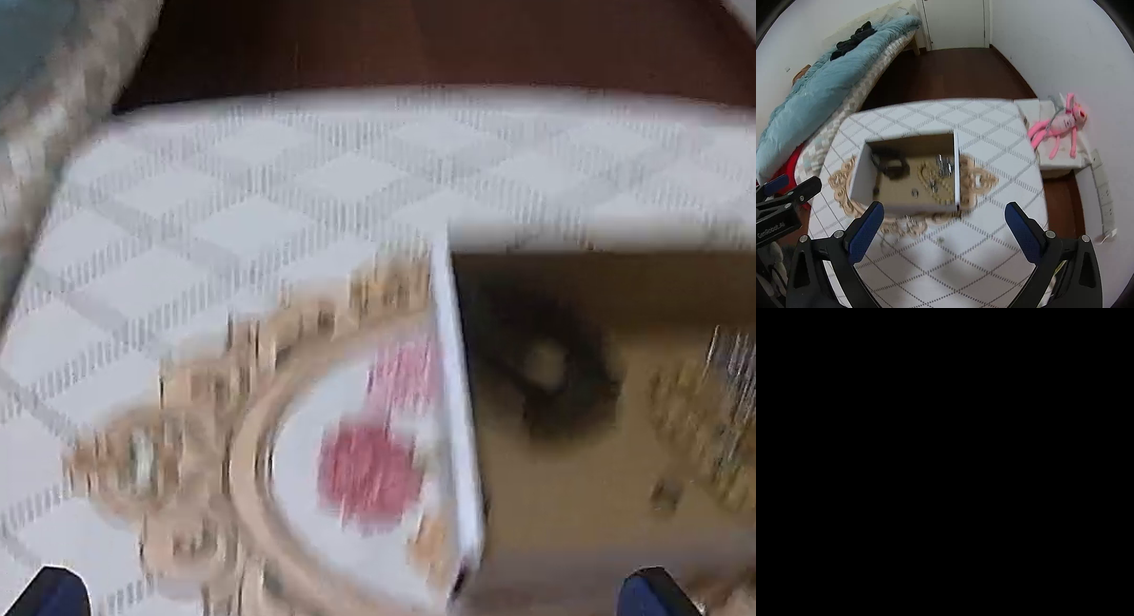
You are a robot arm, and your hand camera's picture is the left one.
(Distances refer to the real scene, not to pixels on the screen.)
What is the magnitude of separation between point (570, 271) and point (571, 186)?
0.396ft

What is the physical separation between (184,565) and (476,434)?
133 millimetres

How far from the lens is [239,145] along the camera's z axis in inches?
14.98

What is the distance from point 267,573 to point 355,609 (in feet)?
0.124

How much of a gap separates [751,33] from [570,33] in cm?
42.2

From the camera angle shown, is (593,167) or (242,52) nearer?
(593,167)

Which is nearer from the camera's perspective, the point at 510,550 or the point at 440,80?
the point at 510,550

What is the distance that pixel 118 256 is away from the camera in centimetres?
33.2

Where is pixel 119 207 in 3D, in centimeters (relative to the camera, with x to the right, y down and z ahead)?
(-15.0, -6.2, 35.5)

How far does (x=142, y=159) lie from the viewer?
1.241ft

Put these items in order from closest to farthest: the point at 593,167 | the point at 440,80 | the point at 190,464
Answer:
the point at 190,464 → the point at 593,167 → the point at 440,80

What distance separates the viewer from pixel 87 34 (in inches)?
19.12

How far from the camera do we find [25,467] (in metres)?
0.261

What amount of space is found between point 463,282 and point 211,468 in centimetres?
13.0

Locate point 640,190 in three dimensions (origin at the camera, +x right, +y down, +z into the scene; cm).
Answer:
(15.3, -7.1, 35.3)

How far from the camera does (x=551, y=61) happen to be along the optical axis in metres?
1.195

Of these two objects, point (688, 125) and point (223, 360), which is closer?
point (223, 360)

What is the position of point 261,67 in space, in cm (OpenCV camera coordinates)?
(-22.1, -47.3, 119.2)

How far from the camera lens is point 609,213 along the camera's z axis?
0.342 meters

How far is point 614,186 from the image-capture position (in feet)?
1.164

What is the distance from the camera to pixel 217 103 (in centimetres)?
112.8

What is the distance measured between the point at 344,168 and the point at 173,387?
0.521ft

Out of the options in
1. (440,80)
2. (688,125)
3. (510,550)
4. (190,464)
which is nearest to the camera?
(510,550)
